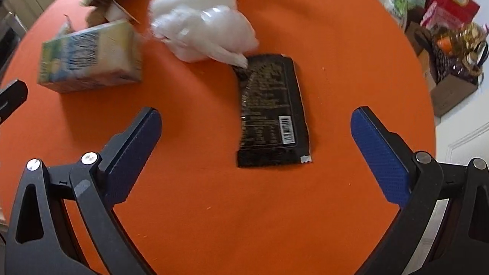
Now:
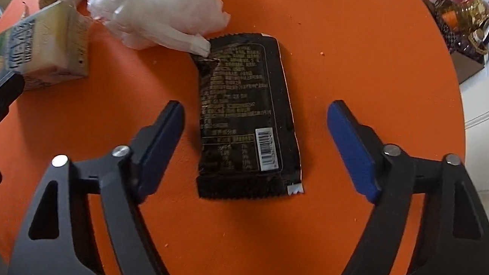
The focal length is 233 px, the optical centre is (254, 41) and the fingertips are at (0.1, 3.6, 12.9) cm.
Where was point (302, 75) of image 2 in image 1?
[311, 83]
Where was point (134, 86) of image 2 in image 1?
[184, 90]
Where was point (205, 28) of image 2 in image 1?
[244, 49]
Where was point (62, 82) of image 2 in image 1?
[116, 85]
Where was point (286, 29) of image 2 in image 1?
[299, 52]
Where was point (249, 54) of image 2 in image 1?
[274, 67]
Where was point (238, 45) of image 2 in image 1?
[266, 61]
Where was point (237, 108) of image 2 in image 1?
[267, 102]
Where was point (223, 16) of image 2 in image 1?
[255, 41]
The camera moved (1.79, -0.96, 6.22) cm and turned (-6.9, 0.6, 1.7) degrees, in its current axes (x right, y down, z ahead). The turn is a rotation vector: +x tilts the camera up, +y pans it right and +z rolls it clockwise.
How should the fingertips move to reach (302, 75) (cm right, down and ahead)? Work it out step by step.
Match in image 1: (311, 83)
Lens distortion: small
Corrected for the turn = (311, 83) rotated by (6.9, -0.6, -1.7) degrees = (308, 53)
Disparity in y = 53 - 75 = -22 px
Pixels from centre = 53 - 41 = 12 px
Depth = (focal length * move down - pixels from centre * move ahead) / disparity = (233 * (-0.96) - 12 * 6.22) / (-22) = (-223.68 - 74.64) / (-22) = -298.32 / (-22) = 13.6 cm
Right of the camera = (x - centre x) * depth / focal length = (302 - 254) * 13.6 / 233 = 2.8 cm
Down from the camera = (y - centre y) * depth / focal length = (75 - 41) * 13.6 / 233 = 2.0 cm
From the fingertips = (right, down, depth) - fingertips = (2.8, 2.0, 13.6) - (0.1, 3.6, 12.9) = (2.7, -1.6, 0.7) cm
Would the fingertips close on that exact spot? maybe
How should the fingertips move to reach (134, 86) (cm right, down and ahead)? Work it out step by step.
Match in image 1: (184, 90)
Lens distortion: too large to triangulate
Depth by eye ~ 13.7 cm
Right of the camera ~ -7.9 cm
Down from the camera ~ 3.0 cm
From the fingertips = (right, down, depth) - fingertips = (-7.9, 3.0, 13.7) - (0.1, 3.6, 12.9) = (-8.0, -0.6, 0.8) cm
Would the fingertips close on that exact spot? no
